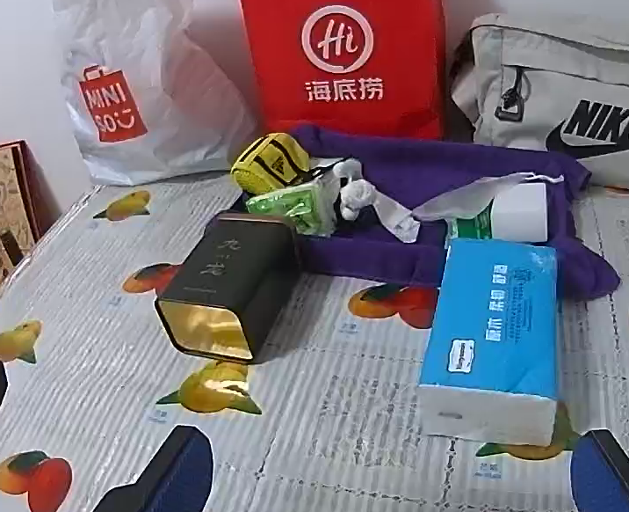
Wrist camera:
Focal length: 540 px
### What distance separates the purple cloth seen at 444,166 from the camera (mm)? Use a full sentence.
From the lens, the purple cloth seen at 444,166 is about 615 millimetres away.

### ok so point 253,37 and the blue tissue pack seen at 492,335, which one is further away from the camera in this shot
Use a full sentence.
When point 253,37 and the blue tissue pack seen at 492,335 are compared by camera distance, the farther is point 253,37.

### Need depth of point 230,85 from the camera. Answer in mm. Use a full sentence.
Measured from the camera, point 230,85 is 681 millimetres away.

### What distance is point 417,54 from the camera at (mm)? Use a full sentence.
Point 417,54 has a depth from the camera of 591 millimetres.

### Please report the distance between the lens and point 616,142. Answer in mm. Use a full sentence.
Point 616,142 sits 524 millimetres from the camera.

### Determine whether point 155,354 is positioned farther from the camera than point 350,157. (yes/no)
no

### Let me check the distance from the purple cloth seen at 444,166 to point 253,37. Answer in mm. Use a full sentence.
The 3D distance between the purple cloth seen at 444,166 and point 253,37 comes to 283 millimetres.

